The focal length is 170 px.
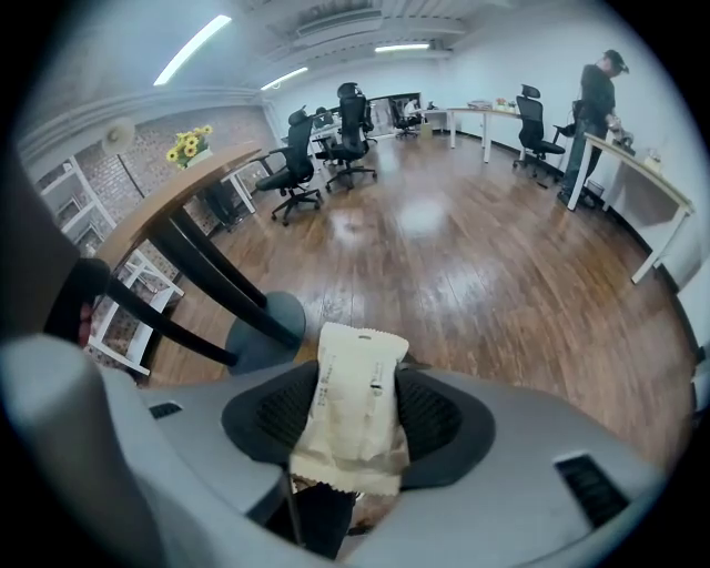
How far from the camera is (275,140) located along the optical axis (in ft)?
13.654

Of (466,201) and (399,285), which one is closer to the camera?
(399,285)

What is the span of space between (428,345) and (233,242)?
2357 mm

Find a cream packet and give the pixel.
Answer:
(356, 356)

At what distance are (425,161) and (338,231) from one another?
1.876 metres

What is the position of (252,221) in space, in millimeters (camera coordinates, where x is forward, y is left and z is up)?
(2101, 1489, 858)

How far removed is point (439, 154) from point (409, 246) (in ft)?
7.832

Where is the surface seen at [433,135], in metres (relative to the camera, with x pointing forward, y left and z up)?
(3.531, -2.133, 4.035)

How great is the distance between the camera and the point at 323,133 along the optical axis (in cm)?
181.2

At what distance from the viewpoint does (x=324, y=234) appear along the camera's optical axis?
4.296 ft

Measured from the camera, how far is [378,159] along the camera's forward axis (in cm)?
253.1

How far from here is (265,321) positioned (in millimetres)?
593

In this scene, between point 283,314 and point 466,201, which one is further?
point 466,201

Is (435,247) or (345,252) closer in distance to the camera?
(435,247)

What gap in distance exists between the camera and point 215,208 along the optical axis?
2.069 metres

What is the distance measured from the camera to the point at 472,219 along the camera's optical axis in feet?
3.281

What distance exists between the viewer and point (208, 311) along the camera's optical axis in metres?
1.118

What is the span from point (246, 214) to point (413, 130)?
16.707 ft
